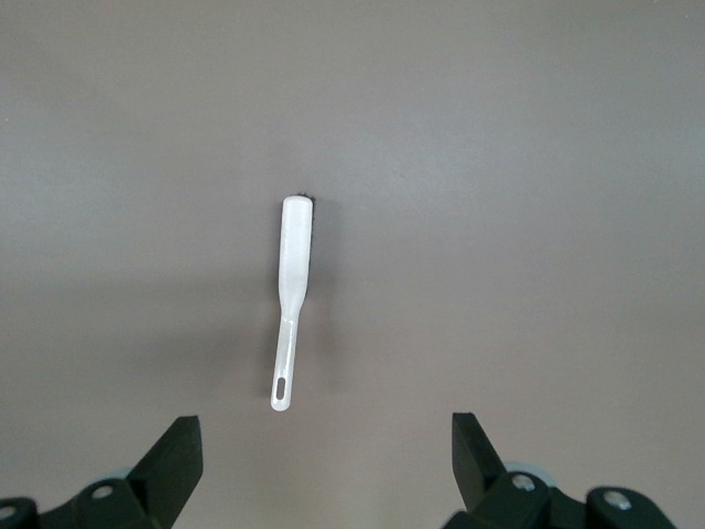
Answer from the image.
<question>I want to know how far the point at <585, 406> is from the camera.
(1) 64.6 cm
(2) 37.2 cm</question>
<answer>(1) 64.6 cm</answer>
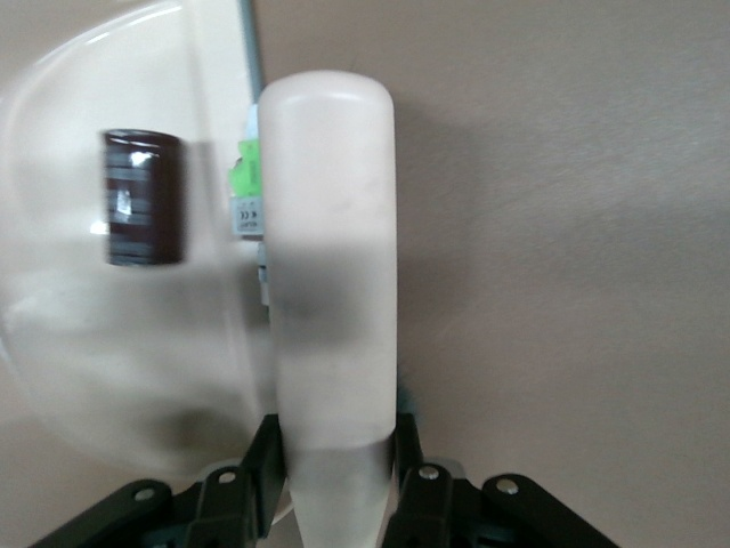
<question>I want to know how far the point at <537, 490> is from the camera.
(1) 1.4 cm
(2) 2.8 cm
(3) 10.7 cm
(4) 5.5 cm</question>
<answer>(3) 10.7 cm</answer>
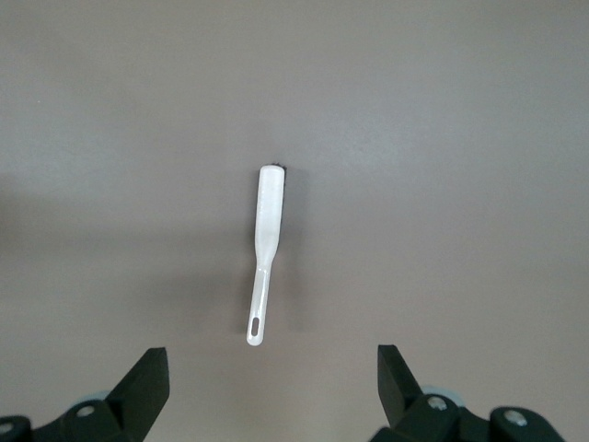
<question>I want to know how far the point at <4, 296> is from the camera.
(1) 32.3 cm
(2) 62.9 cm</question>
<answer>(2) 62.9 cm</answer>
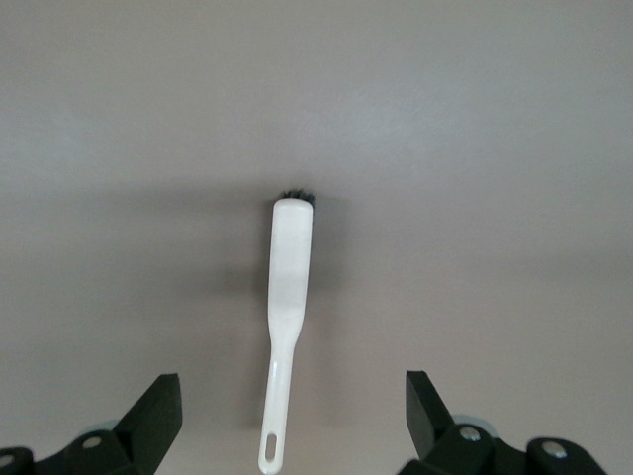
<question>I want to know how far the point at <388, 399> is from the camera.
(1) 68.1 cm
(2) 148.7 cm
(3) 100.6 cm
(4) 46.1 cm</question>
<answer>(4) 46.1 cm</answer>
